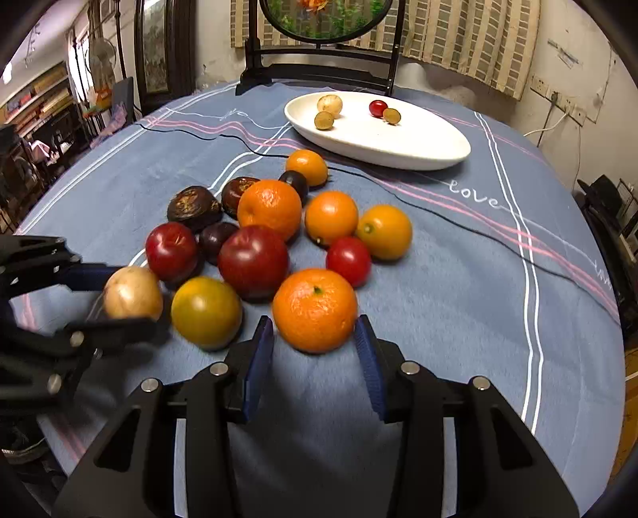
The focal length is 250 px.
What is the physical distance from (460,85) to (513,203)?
3.117 ft

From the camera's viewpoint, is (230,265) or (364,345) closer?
(364,345)

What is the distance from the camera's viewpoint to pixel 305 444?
3.73 inches

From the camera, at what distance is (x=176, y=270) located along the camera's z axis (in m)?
0.129

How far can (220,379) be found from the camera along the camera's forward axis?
70mm

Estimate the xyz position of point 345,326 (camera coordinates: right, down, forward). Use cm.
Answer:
(1.4, 3.1, 11.4)

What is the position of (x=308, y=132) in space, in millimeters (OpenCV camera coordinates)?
(-8, -133, 232)

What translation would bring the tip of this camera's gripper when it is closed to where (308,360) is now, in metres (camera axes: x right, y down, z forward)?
(-0.005, 0.017, -0.005)

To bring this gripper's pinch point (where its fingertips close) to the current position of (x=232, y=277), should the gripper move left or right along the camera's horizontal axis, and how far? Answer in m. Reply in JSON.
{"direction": "left", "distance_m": 0.046}

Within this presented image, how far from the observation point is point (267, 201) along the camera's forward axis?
15.0 centimetres

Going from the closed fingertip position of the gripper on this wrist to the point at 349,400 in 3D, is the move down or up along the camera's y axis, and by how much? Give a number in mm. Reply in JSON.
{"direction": "down", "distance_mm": 36}

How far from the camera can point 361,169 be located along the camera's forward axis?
23.6 cm

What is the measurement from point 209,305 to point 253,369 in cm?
4.2

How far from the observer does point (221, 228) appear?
0.156 meters

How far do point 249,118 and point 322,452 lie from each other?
1.284 feet

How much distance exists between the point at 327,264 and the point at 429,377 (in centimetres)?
9.4

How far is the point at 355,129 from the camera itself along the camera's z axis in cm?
30.1

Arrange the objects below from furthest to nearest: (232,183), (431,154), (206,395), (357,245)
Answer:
(431,154) > (232,183) > (357,245) > (206,395)

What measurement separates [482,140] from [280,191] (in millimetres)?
405

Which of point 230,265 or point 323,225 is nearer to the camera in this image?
point 230,265

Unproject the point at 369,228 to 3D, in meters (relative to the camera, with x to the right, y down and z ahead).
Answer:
(0.033, -0.019, 0.147)

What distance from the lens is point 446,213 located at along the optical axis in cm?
20.1

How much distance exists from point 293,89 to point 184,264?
50.2cm

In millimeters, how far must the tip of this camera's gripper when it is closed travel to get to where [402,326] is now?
53

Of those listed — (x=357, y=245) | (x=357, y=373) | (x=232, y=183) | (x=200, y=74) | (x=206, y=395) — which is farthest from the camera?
(x=200, y=74)

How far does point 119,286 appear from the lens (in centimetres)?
10.2

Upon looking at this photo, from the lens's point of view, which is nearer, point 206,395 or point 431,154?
point 206,395
